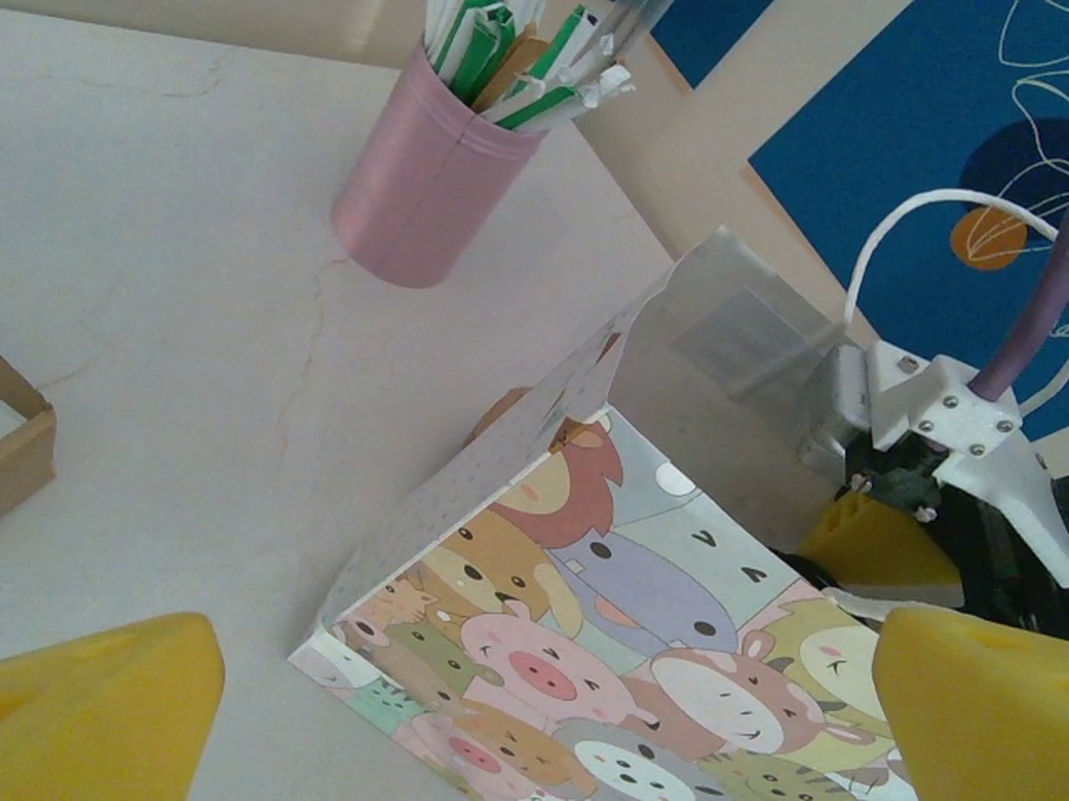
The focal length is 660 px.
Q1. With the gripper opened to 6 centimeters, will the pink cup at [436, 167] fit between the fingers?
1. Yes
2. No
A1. 2

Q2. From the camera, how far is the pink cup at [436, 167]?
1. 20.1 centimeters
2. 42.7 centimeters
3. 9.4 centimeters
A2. 2

